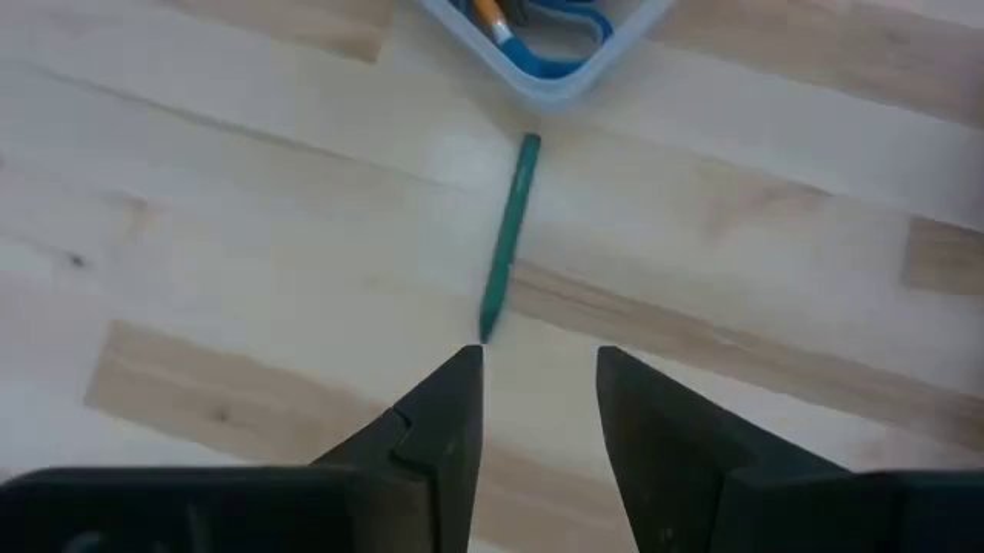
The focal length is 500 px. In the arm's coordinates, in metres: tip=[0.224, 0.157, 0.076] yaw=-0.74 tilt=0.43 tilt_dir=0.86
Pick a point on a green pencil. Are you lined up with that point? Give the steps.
Green pencil: pixel (497, 284)
Where the gripper would land: (522, 341)
Gap right in the image ≈ -0.010 m
Gap up in the image ≈ 0.023 m
Image right, in the arm's axes = (cos(yaw), sin(yaw)) = (cos(-0.74), sin(-0.74)) = (0.738, -0.674)
Image up, in the arm's axes = (-sin(yaw), cos(yaw)) = (0.674, 0.738)
Move = gap right · image right + gap up · image up = -0.010 · (0.738, -0.674) + 0.023 · (0.674, 0.738) = (0.008, 0.024) m
Target = tip + move = (0.224, 0.157) + (0.008, 0.024) = (0.232, 0.181) m
Distance to move = √(0.008² + 0.024²) = 0.025 m
Lined up (within 0.02 m)? 0.025 ≥ 0.02, so no
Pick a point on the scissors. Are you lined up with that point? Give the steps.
Scissors: pixel (520, 52)
Where the gripper would land: (522, 341)
Gap right in the image ≈ -0.001 m
Gap up in the image ≈ 0.114 m
Image right, in the arm's axes = (cos(yaw), sin(yaw)) = (cos(-0.74), sin(-0.74)) = (0.738, -0.674)
Image up, in the arm's axes = (-sin(yaw), cos(yaw)) = (0.674, 0.738)
Move = gap right · image right + gap up · image up = -0.001 · (0.738, -0.674) + 0.114 · (0.674, 0.738) = (0.076, 0.085) m
Target = tip + move = (0.224, 0.157) + (0.076, 0.085) = (0.300, 0.242) m
Distance to move = √(0.076² + 0.085²) = 0.114 m
Lined up (within 0.02 m)? 0.114 ≥ 0.02, so no
